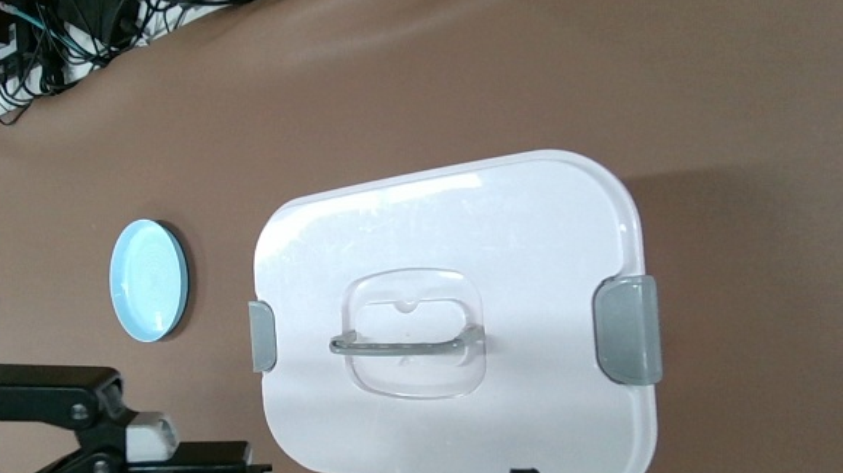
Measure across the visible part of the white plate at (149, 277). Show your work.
Actual size ≈ 18.3 cm
Edges: (148, 220), (148, 341)
Size in pixels = 341 − 220 = 121 px
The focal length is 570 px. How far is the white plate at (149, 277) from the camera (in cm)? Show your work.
Depth = focal length × actual size / size in pixels = 570 × 18.3 / 121 = 86.2 cm
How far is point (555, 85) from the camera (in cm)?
51.0
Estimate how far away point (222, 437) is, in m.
0.780
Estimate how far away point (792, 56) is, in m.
0.411
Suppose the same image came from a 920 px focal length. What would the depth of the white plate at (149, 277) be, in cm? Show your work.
Depth = focal length × actual size / size in pixels = 920 × 18.3 / 121 = 139.1 cm
